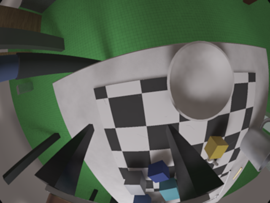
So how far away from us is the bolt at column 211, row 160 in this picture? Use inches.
Roughly 5.7 in
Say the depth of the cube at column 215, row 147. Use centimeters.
Roughly 12.3 cm
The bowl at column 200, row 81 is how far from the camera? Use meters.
Roughly 0.124 m
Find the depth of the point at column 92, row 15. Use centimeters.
Roughly 90.0 cm
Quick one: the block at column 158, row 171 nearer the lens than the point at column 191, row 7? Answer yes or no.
Yes
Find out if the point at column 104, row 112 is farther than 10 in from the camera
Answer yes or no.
No
